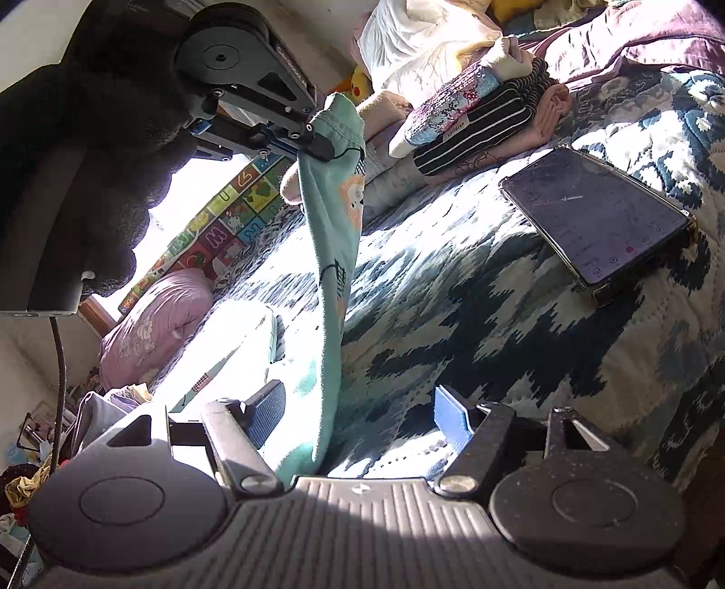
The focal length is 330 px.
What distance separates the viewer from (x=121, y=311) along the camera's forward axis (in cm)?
171.2

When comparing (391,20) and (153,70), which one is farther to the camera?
(391,20)

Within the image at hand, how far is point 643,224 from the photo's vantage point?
0.114 m

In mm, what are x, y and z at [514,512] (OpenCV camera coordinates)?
(27, 35, 46)

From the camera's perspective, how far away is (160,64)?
0.301 feet

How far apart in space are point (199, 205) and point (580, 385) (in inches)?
77.17

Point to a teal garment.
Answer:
[333,254]

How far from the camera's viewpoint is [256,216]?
5.974 ft

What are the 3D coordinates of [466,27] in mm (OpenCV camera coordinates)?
(238, -604, 518)

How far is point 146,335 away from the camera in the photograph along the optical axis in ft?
4.125

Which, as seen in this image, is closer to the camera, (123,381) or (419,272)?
(419,272)

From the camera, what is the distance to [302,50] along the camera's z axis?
1.583 metres

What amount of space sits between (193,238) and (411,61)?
151.0 cm

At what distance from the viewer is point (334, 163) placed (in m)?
0.212

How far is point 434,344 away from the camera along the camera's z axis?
0.576 feet

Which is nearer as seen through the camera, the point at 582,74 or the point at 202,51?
the point at 202,51

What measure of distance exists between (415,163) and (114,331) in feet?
5.387

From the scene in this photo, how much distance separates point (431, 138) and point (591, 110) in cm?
18.5
